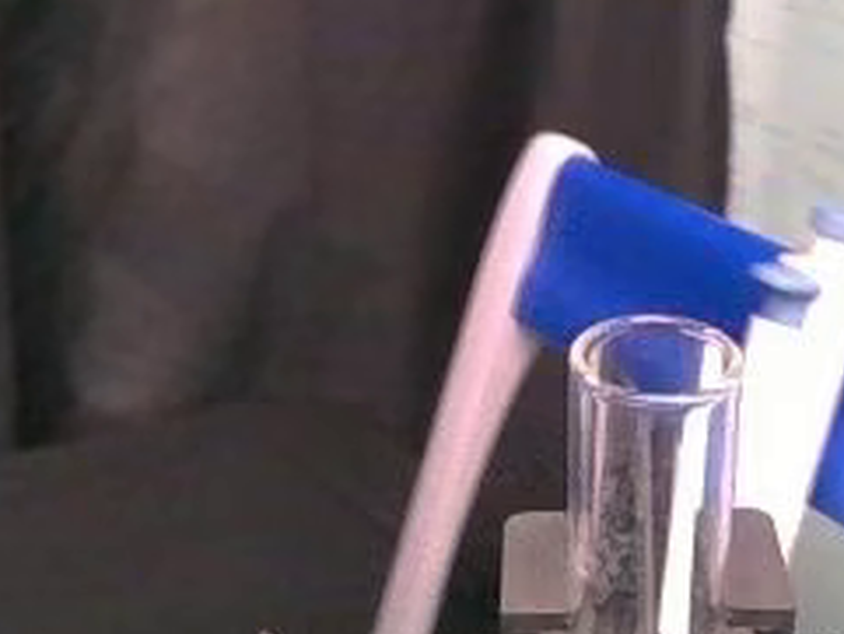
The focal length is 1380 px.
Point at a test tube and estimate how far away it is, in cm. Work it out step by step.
Position in the image: (642, 499)
Edge pixels: (576, 574), (719, 574)
Size in the image = 719 − 576 = 143 px
True size ≈ 1.5 cm
Distance from the camera = focal length × true size ÷ size in the image = 1380 × 1.5 ÷ 143 = 14.5 cm
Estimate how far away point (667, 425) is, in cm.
13.6
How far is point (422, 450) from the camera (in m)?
0.863
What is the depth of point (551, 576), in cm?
14.6
